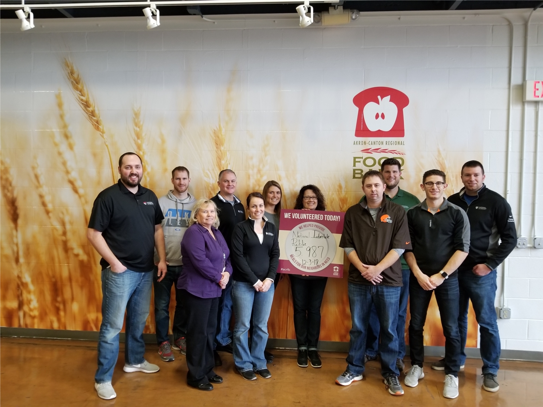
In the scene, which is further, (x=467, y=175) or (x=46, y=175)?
(x=46, y=175)

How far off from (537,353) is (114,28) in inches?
214

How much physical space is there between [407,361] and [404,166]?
190 centimetres

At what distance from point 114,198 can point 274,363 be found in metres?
2.11

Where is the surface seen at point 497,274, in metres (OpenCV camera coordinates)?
(2.22, 0.70, 3.77)

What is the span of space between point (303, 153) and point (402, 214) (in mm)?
1267

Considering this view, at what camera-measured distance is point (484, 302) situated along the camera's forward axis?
3193 millimetres

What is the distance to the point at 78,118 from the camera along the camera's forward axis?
4094 millimetres

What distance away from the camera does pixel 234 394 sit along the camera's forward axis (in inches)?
121

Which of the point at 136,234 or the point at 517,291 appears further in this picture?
the point at 517,291

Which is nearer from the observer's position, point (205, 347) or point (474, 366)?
point (205, 347)

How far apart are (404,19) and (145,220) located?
10.3ft

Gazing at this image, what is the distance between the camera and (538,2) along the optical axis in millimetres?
3602

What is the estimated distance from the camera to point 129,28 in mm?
4043

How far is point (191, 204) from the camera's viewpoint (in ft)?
12.4

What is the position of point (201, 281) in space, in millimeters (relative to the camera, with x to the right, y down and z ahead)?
(-548, 607, 2994)

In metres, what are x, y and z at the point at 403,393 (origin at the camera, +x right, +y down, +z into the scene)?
(1.07, 1.54, 3.11)

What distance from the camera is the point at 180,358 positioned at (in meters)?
3.72

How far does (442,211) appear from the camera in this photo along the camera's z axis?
10.1 feet

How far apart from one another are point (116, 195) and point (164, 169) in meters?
1.08

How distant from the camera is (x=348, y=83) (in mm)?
3877
